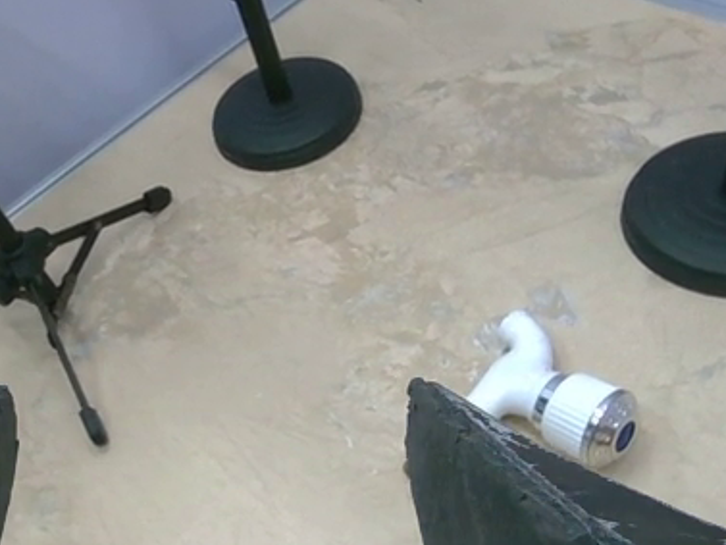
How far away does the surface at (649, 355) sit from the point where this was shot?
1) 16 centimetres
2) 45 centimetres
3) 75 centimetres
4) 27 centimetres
2
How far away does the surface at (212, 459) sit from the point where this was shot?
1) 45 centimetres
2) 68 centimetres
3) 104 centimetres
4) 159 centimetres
1
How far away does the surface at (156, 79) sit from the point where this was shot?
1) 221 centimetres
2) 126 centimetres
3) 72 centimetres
3
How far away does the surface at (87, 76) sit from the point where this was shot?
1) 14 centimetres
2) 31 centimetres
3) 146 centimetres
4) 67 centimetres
4
